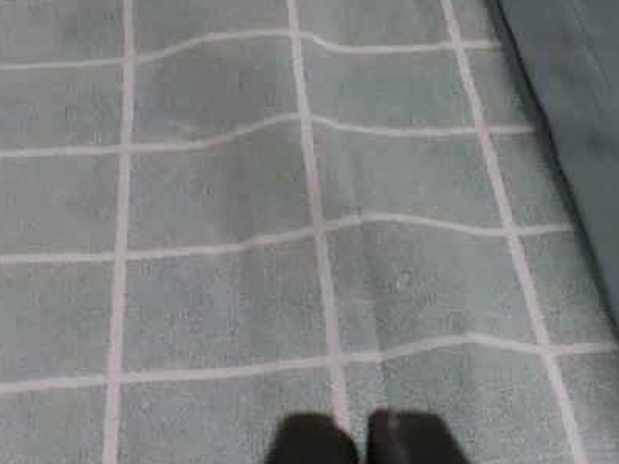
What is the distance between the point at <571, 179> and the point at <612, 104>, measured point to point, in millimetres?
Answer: approx 36 mm
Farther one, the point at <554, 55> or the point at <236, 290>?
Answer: I'd go with the point at <554, 55>.
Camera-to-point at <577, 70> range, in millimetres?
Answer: It's about 381 mm away.
